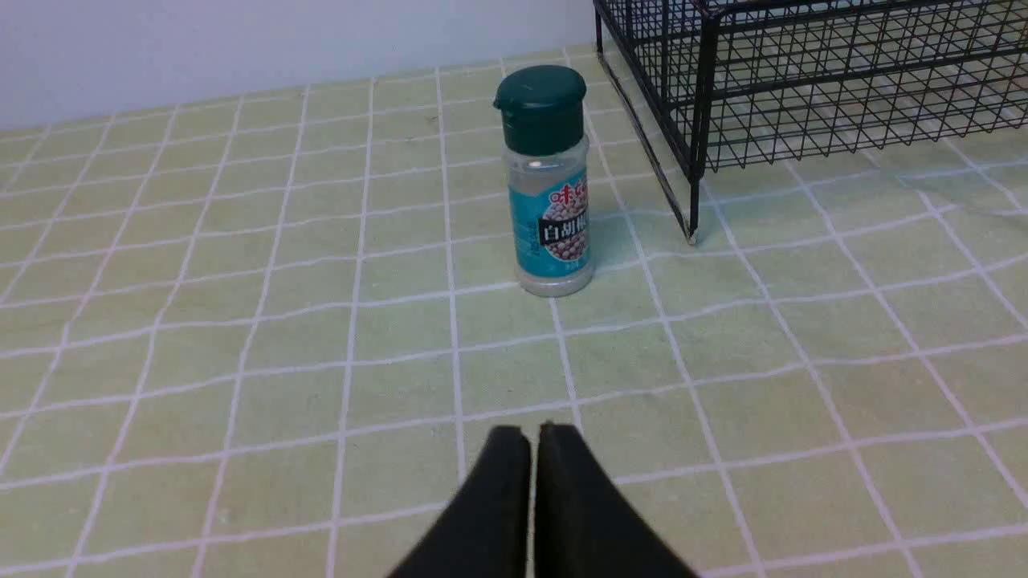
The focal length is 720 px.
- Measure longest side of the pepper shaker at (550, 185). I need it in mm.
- 107 mm
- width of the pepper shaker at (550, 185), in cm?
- 3.4 cm
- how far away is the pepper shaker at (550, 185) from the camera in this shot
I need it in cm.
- 30.5 cm
